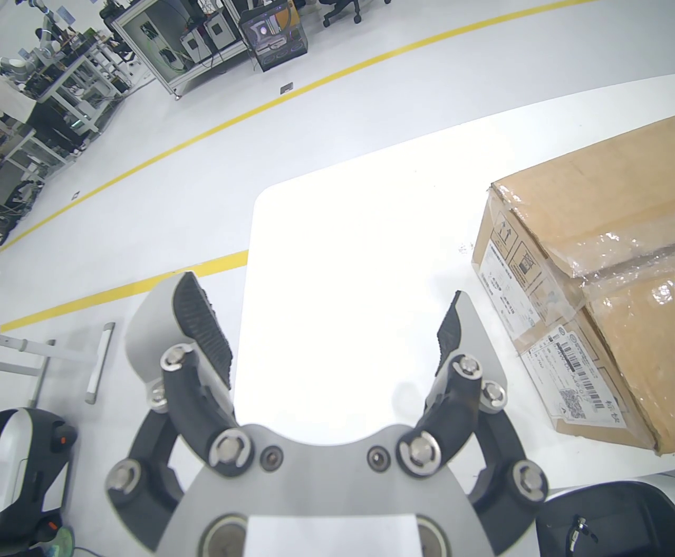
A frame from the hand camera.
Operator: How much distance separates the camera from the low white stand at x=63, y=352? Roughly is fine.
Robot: The low white stand at x=63, y=352 sits 1.28 m from the camera.
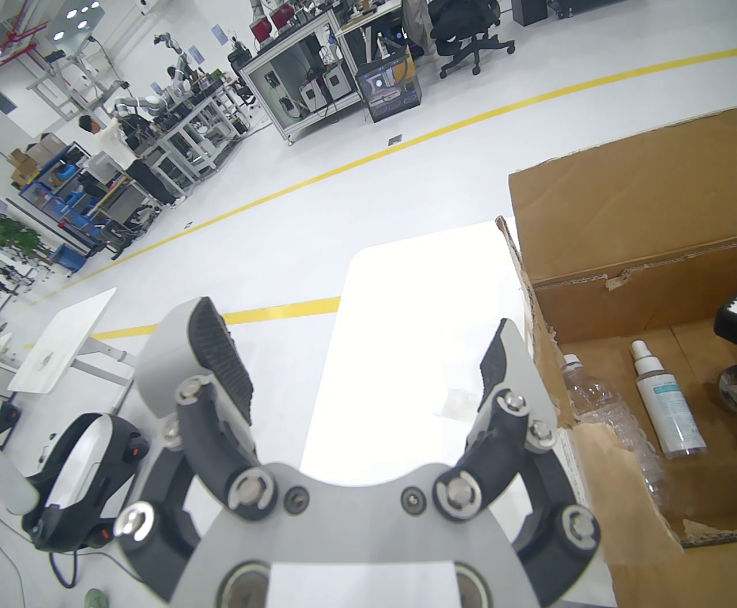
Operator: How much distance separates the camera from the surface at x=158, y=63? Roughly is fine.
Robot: The surface at x=158, y=63 sits 4.65 m from the camera.
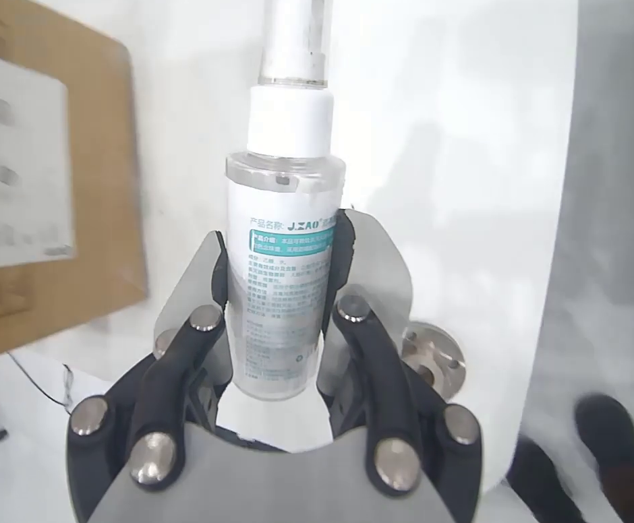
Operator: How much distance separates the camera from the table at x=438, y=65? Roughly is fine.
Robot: The table at x=438, y=65 sits 0.19 m from the camera.
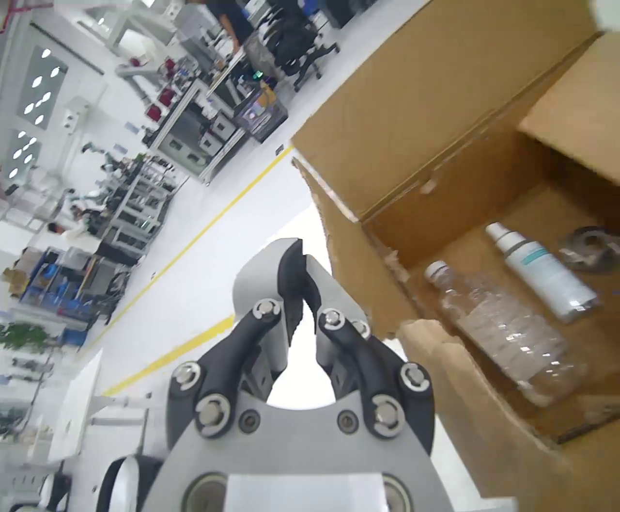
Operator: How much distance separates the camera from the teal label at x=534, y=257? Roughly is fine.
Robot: The teal label at x=534, y=257 sits 0.25 m from the camera.
